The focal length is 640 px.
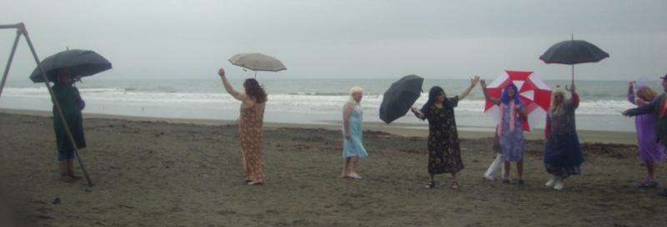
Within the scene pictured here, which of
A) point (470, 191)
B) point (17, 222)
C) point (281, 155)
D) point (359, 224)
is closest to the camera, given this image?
point (17, 222)

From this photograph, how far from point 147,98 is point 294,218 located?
1549 inches

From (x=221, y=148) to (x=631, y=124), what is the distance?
1541cm

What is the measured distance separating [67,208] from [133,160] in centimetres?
389

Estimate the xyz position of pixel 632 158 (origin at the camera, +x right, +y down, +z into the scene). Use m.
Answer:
(5.93, 0.90, 12.66)

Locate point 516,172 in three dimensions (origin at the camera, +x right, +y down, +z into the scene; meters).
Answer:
(2.99, 0.96, 10.43)

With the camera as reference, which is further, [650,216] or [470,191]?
[470,191]

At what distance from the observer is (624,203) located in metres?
7.77

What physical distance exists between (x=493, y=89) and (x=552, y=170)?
135cm

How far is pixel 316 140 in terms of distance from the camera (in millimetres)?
16109

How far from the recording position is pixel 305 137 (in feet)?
55.4

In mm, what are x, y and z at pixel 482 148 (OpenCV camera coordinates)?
(3390, 788, 14523)

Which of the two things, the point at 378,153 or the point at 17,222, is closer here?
the point at 17,222

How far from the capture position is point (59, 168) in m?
8.96

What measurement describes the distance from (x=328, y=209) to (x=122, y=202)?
7.77 ft

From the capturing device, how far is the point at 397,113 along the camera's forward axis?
27.9ft

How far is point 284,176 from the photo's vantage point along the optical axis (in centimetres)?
982

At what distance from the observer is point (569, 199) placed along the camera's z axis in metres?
8.01

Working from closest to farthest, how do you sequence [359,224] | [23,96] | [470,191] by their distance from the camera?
[359,224] < [470,191] < [23,96]

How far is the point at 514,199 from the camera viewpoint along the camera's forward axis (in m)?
7.99

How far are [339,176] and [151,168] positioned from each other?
2.96 metres

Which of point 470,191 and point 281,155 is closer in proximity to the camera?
point 470,191

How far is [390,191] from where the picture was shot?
8.58m
